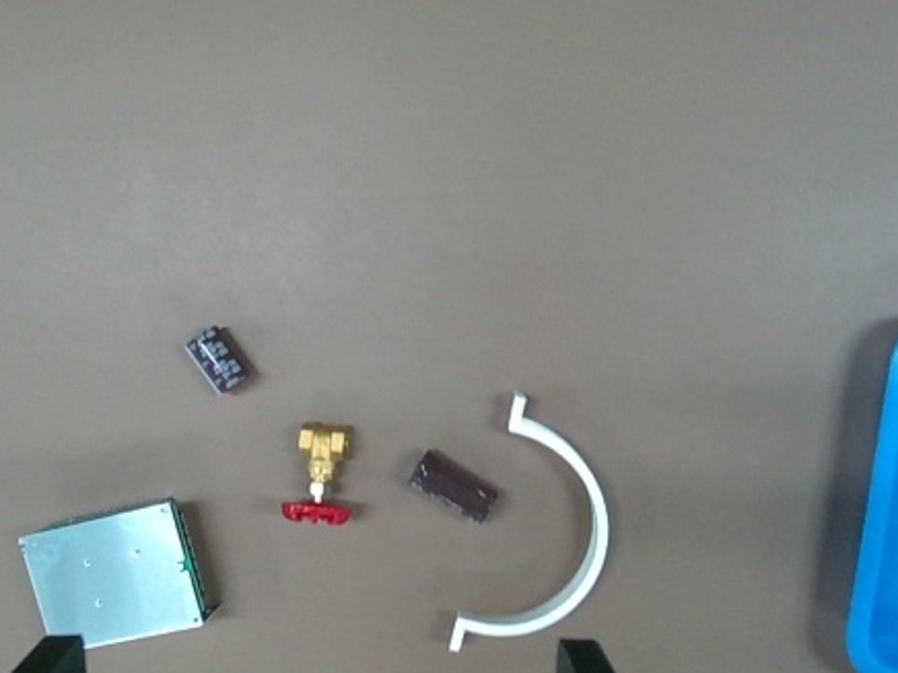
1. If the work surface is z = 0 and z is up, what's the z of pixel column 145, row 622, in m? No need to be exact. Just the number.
0.04
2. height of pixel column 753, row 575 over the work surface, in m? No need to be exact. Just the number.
0.00
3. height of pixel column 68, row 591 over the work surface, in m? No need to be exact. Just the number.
0.04
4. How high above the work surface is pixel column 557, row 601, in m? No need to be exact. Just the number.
0.02
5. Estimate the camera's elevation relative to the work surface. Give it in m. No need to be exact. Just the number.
0.60
